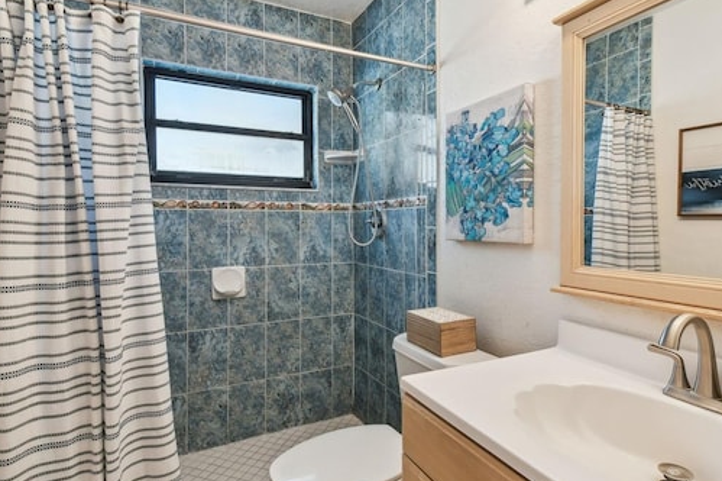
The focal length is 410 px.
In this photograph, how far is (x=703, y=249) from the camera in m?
0.85

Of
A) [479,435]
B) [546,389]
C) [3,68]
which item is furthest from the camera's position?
[3,68]

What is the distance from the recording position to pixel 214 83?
2.27 meters

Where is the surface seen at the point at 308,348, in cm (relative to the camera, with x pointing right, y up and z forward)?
(-30, -64, 246)

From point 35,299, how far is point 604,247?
5.06 feet

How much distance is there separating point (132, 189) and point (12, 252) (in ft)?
1.10

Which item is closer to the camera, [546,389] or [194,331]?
[546,389]

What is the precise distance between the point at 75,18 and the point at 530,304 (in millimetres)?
1643

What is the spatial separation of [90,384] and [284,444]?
1.33 m

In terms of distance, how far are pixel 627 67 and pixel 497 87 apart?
0.44 meters

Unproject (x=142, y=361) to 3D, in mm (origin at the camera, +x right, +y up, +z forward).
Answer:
(-684, -378, 1320)

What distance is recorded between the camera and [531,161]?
1239mm

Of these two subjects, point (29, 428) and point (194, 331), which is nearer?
point (29, 428)

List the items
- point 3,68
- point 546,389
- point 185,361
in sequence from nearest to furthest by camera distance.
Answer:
point 546,389, point 3,68, point 185,361

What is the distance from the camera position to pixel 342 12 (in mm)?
2392

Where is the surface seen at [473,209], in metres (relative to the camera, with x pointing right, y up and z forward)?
(0.41, 0.11, 1.45)

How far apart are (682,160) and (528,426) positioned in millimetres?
673

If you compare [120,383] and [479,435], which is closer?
[479,435]

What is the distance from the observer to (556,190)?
1.18m

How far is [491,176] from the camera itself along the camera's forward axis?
136 centimetres

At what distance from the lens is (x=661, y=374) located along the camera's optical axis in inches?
35.3

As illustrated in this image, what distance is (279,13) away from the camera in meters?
2.33

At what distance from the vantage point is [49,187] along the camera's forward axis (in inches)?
47.1
